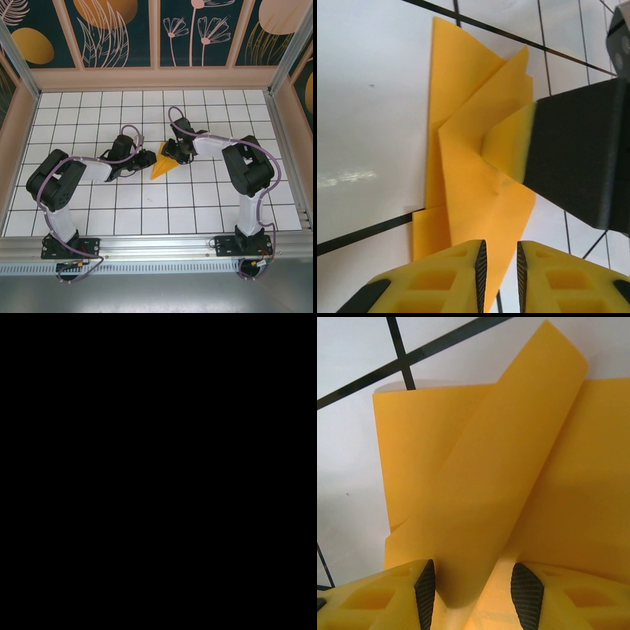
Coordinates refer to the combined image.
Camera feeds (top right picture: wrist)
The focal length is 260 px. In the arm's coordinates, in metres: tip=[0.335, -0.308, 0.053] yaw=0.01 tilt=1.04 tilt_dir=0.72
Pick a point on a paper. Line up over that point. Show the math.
Paper: at (480, 195)
Spot straight below the gripper: (428, 239)
Offset right in the picture ≈ 0.032 m
Offset up in the picture ≈ 0.020 m
Picture right, in the arm's axes = (cos(yaw), sin(yaw)) = (cos(0.01), sin(0.01)) = (1.000, 0.010)
Picture up, in the arm's axes = (-sin(yaw), cos(yaw)) = (-0.010, 1.000)
Move = offset right * picture right + offset up * picture up = 0.032 * (1.000, 0.010) + 0.020 * (-0.010, 1.000) = (0.032, 0.020) m
Target = tip + move = (0.335, -0.308) + (0.032, 0.020) = (0.367, -0.288) m
Distance to move = sqrt(0.032^2 + 0.020^2) = 0.038 m
Already lined up (within 0.02 m)? 0.038 >= 0.02, so no
